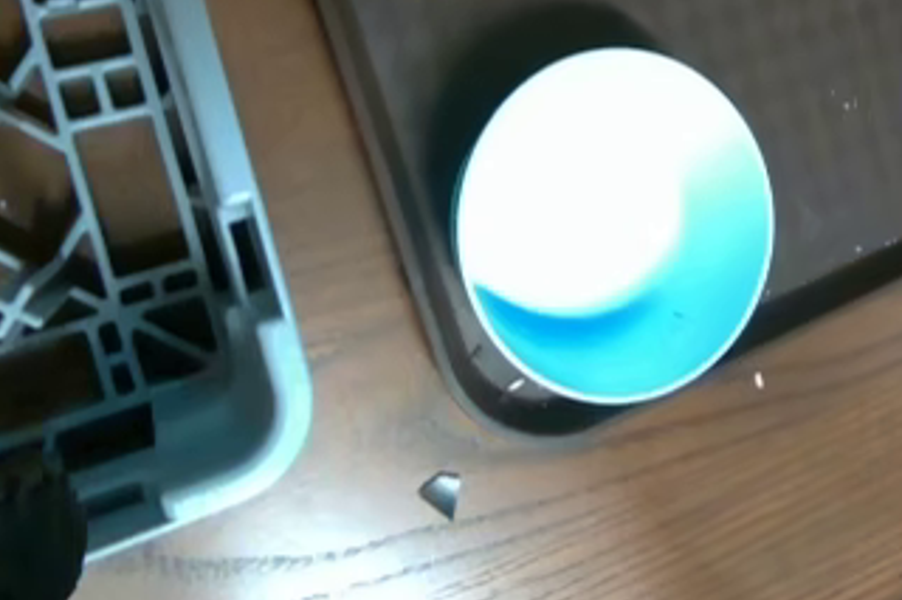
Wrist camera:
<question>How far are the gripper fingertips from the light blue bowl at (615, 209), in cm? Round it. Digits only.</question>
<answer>27</answer>
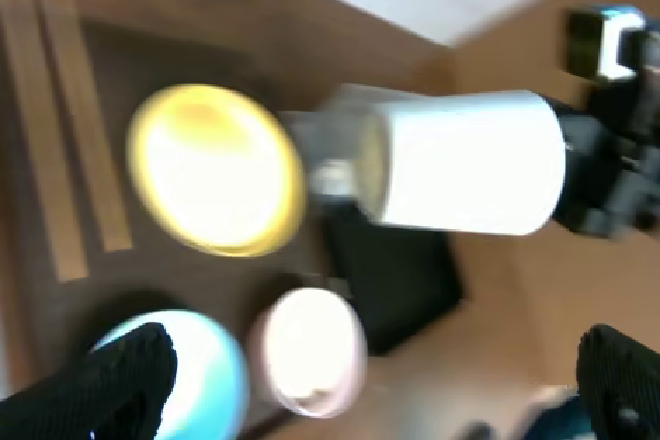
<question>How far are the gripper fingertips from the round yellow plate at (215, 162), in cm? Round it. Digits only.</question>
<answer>43</answer>
